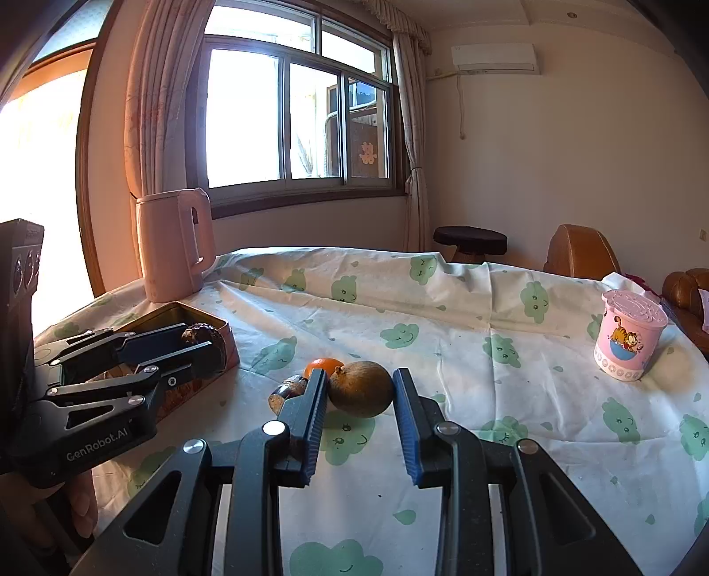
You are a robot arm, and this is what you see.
1. Please tell me whether the point at (x=425, y=157) or the point at (x=326, y=226) is farther from the camera. Answer in JSON.
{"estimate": "point at (x=425, y=157)"}
2. Please tell me whether the point at (x=151, y=455) or the point at (x=466, y=140) is farther from the camera. Answer in JSON.
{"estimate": "point at (x=466, y=140)"}
3. Please tell me whether the point at (x=428, y=339) or the point at (x=296, y=130) is farther from the camera. Answer in JSON.
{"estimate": "point at (x=296, y=130)"}
4. how far is the point at (x=151, y=455) from the point at (x=326, y=226) in real life
(Unit: metres) Answer in JSON.
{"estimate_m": 1.66}
